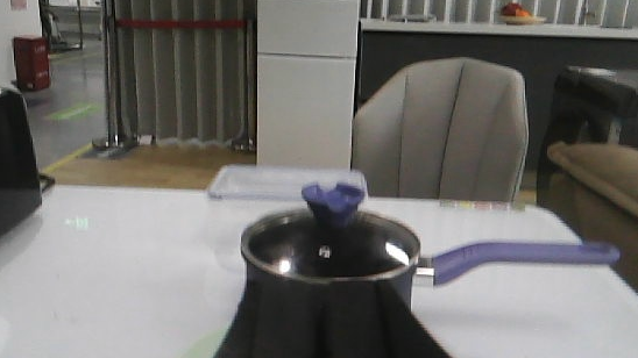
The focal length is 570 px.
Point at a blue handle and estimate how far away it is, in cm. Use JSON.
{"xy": [448, 265], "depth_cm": 53.4}
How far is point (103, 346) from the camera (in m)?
0.537
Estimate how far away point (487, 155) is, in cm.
155.2
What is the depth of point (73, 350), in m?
0.529
